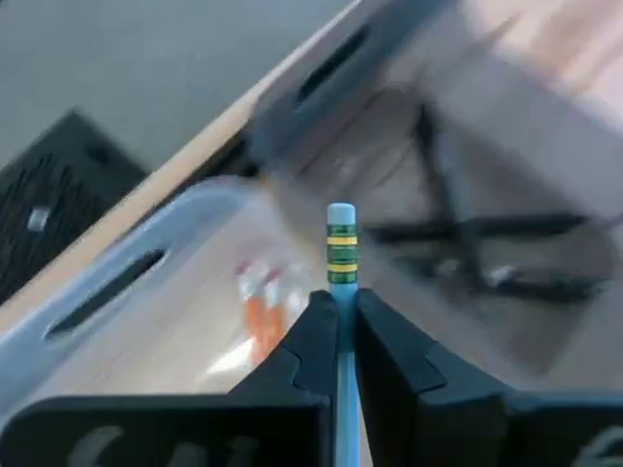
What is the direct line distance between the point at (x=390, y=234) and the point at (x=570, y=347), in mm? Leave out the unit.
115
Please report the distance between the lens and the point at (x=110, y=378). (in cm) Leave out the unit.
21.1
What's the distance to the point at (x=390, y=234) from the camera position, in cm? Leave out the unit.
23.9
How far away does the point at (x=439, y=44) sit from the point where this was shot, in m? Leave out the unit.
0.290
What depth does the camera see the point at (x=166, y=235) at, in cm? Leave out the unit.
22.8
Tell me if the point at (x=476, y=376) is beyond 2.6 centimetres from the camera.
Yep.
